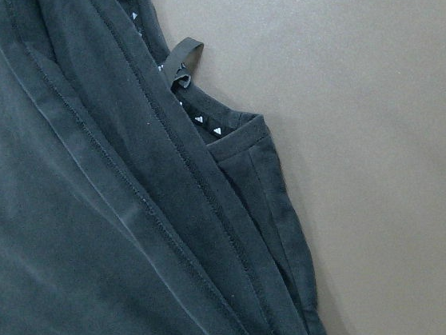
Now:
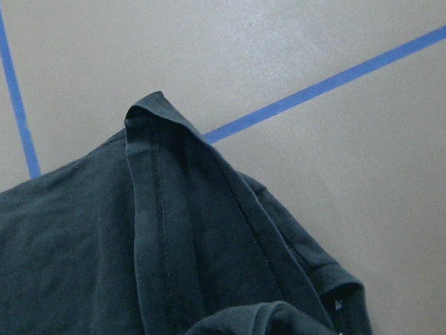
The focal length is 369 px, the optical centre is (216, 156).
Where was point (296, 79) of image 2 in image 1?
out of view
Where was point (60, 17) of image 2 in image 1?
out of view
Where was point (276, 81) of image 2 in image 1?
out of view
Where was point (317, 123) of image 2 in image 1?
out of view
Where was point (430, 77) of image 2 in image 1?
out of view
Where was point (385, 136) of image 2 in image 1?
out of view
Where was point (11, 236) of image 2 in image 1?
out of view
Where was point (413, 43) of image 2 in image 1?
out of view
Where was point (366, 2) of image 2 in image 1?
out of view
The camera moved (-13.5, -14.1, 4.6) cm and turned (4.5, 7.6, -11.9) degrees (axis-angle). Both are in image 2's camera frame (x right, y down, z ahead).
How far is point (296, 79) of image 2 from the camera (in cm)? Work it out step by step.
Match in image 1: out of view, so can't triangulate
Estimated depth ≈ 29.6 cm
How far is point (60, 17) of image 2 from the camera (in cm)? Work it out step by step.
Match in image 1: out of view, so can't triangulate
Estimated depth ≈ 35.7 cm
